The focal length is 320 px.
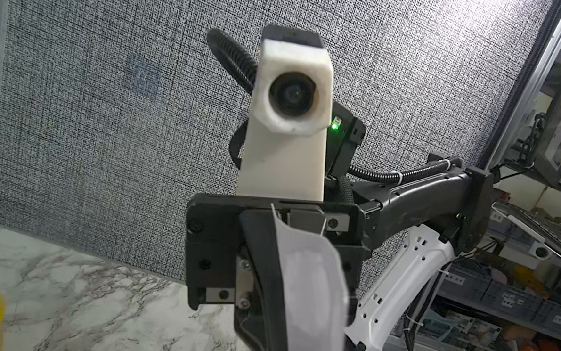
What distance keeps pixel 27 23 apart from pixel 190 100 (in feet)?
0.978

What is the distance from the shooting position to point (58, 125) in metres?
0.707

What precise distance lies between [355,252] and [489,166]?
2.016ft

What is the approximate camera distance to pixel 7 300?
503mm

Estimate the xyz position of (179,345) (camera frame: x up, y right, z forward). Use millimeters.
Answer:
(-262, -163, 513)

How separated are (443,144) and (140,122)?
63.9cm

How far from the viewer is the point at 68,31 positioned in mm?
675

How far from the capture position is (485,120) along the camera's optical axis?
653mm

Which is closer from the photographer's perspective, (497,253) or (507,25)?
(507,25)

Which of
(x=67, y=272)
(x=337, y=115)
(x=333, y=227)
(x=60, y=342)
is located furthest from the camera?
(x=67, y=272)

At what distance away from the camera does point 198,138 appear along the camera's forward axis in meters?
0.698

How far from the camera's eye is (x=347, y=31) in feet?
2.103

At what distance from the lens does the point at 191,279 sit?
165 millimetres

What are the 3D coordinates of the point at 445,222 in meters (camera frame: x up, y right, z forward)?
(-0.062, 0.232, 0.412)

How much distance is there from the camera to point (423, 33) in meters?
0.632

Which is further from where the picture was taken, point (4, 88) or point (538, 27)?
point (4, 88)

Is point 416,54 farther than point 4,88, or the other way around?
point 4,88

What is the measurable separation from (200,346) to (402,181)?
0.419 m

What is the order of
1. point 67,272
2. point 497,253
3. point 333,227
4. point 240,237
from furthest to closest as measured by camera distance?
point 497,253 > point 67,272 > point 333,227 > point 240,237

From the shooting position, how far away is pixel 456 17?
0.624 meters

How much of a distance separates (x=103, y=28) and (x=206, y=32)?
185mm

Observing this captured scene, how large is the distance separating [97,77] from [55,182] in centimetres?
22.6

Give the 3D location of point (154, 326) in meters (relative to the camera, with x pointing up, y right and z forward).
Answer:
(-0.241, -0.209, 0.537)
